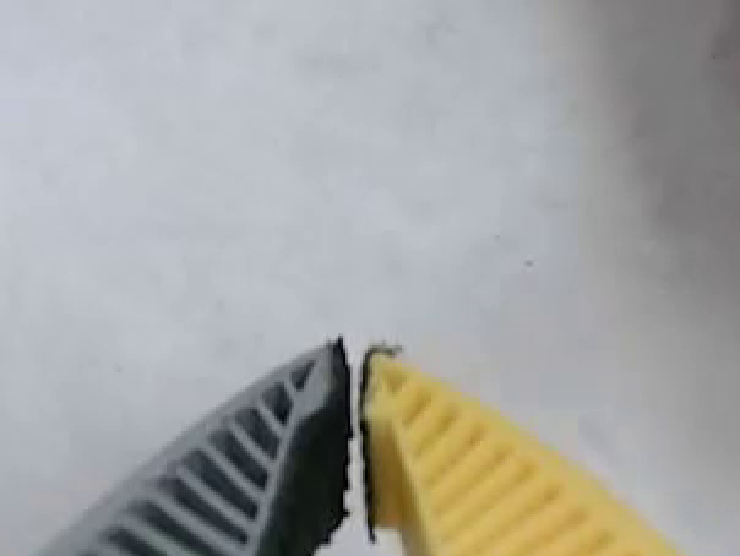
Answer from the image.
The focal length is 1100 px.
In this image, the depth of pixel (x=665, y=297) is roughly 22.1 centimetres.
Seen from the camera, pixel (x=182, y=187) lies at a depth of 25.2 centimetres.
The camera sees pixel (x=437, y=500) at a depth of 11.1 centimetres.
